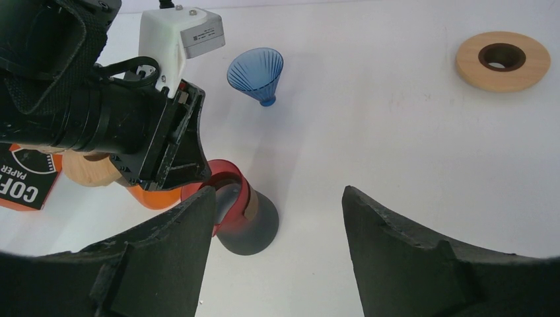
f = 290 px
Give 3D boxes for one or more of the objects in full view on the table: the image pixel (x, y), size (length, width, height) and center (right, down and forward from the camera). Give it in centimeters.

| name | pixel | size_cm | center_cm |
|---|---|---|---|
| round wooden ring stand | [494, 61] | [11.4, 11.4, 2.9] | [33.4, -14.4, 43.2] |
| blue plastic cone dripper | [256, 72] | [9.4, 8.9, 7.8] | [-3.4, -12.4, 49.1] |

